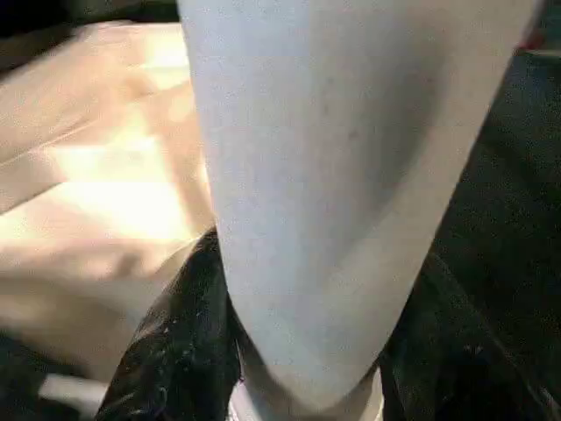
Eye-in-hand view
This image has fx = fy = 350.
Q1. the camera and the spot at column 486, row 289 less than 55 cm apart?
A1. Yes

